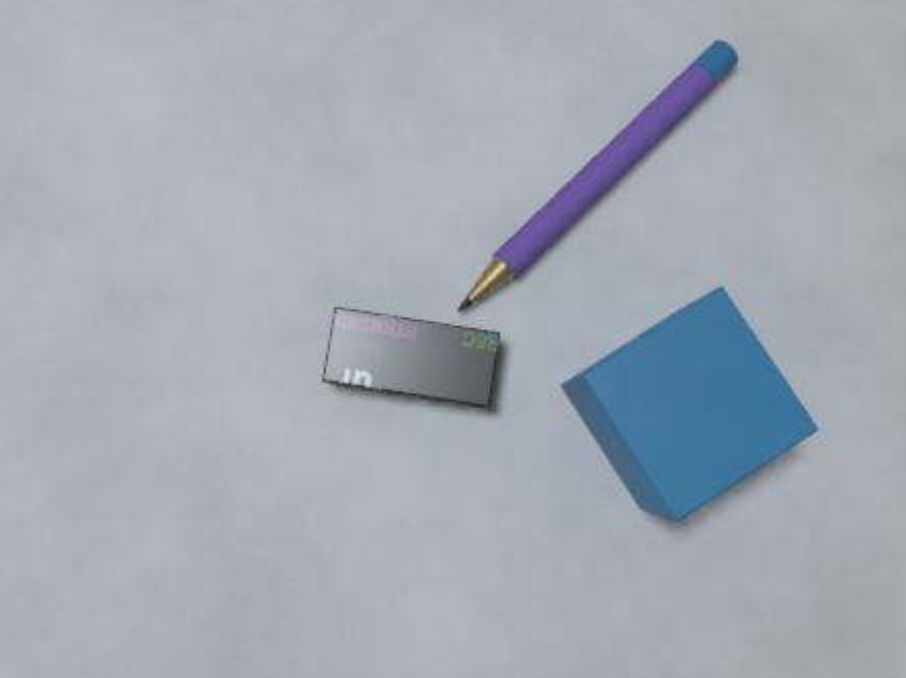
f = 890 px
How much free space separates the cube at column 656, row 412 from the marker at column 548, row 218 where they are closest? 4 cm
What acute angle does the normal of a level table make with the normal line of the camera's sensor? 6 deg
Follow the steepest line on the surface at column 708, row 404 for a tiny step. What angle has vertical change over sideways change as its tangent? 0 deg
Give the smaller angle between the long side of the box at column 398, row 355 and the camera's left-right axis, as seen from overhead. 9 deg
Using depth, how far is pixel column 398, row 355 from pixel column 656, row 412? 9 cm
